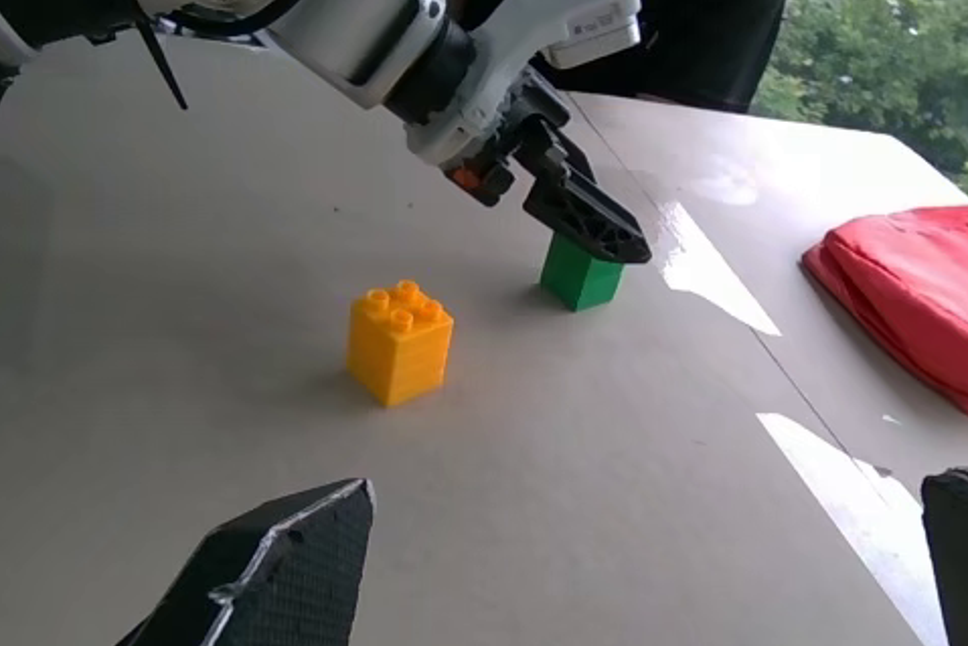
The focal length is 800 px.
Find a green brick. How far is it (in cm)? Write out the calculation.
Location: (582, 280)
Edge pixels: (545, 262), (612, 295)
Apparent size = √((612 - 545)² + (295 - 262)²) = 75 px
True size ≈ 4.2 cm
Depth = focal length · true size / apparent size = 800 · 4.2 / 75 = 44.8 cm
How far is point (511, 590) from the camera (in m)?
0.287
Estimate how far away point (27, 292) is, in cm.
33.1
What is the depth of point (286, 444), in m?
0.309
